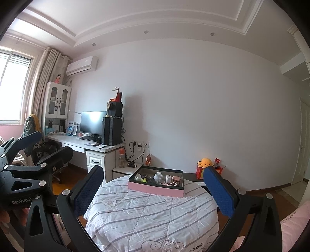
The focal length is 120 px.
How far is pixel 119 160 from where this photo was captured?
152.9 centimetres

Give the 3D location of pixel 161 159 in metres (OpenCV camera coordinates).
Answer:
(0.125, 0.380, 1.681)

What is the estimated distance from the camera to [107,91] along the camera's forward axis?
72.59 inches

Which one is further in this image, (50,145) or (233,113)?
(50,145)

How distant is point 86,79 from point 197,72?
6.669ft

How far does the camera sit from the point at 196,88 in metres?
1.560

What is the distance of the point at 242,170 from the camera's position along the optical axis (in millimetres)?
1422

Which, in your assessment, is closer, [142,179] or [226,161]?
[142,179]

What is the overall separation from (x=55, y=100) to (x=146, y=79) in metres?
1.812

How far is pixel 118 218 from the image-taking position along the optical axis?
0.325 m

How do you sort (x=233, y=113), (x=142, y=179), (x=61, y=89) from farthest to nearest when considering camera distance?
(x=61, y=89)
(x=233, y=113)
(x=142, y=179)

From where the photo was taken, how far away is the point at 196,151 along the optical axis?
1.580 metres

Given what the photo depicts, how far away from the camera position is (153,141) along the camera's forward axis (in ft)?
5.569

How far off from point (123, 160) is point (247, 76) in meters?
2.361

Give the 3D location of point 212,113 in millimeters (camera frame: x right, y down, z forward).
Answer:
(851, -276, 1523)

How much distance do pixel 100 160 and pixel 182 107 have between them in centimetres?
126.5

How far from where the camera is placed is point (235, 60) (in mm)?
1380
